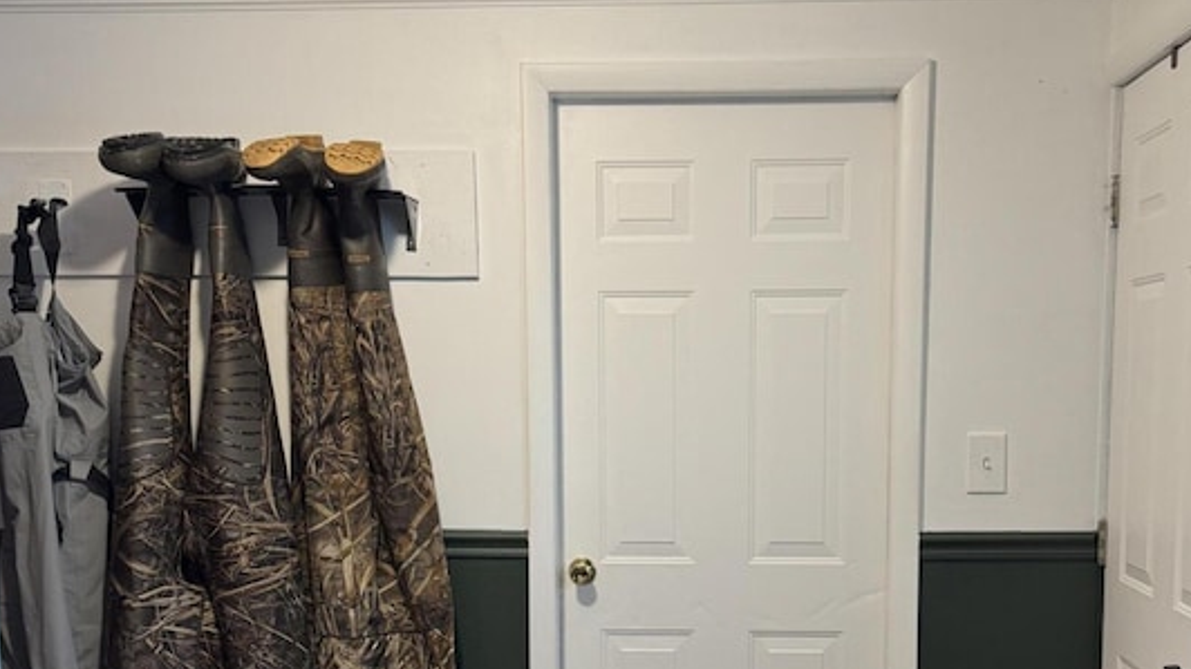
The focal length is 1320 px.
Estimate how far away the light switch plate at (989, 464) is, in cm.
291.2
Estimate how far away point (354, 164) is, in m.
2.773
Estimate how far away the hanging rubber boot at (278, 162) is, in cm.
273.6
